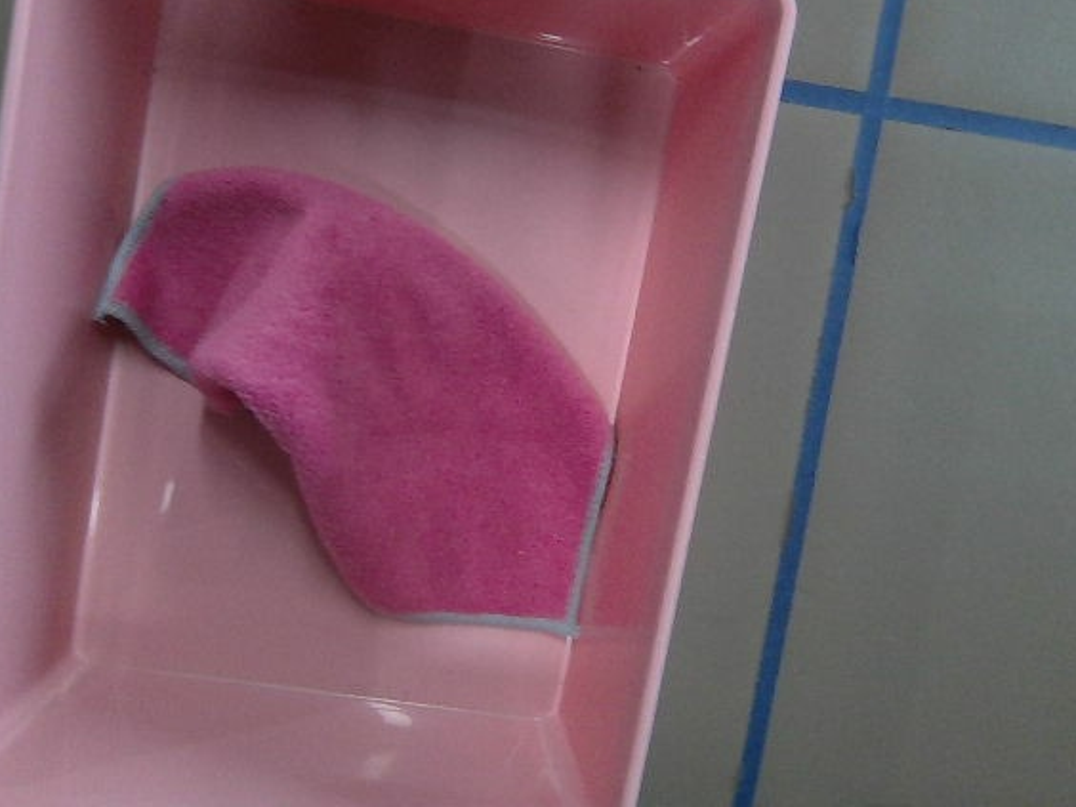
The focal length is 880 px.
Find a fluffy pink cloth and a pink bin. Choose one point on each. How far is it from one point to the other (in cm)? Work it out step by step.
Fluffy pink cloth: at (441, 430), depth: about 37.0 cm
Pink bin: at (556, 86), depth: about 38.0 cm
Difference in the image plane: about 15.5 cm
Depth difference = 38.0 - 37.0 = 1.0 cm
Straight-line distance = sqrt(difference in the image plane^2 + depth difference^2) = sqrt(15.5^2 + 1.0^2) = 15.5 cm
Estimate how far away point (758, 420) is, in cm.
40.4
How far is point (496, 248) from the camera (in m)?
0.38
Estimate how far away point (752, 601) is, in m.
0.41
